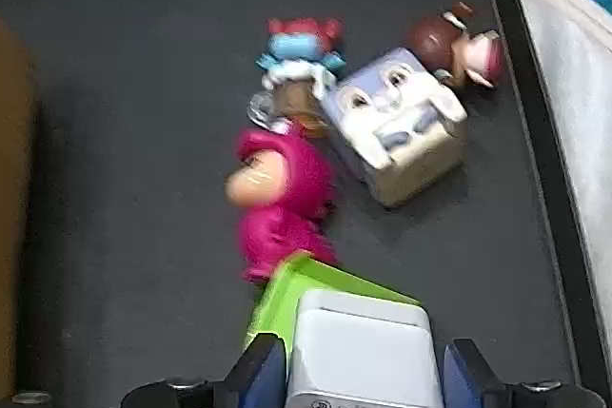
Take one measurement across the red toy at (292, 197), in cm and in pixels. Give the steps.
Actual span: about 3.6 cm
Edges: (244, 209), (331, 189)
Apparent span = sqrt((331 - 244)^2 + (209 - 189)^2) = 89 px
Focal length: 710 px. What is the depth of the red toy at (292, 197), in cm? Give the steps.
Depth = focal length * actual span / apparent span = 710 * 3.6 / 89 = 28.7 cm
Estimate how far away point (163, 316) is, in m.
0.284
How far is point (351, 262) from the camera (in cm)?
28.7
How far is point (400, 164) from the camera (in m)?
0.269
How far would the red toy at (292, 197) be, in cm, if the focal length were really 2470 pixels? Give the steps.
Depth = focal length * actual span / apparent span = 2470 * 3.6 / 89 = 99.9 cm
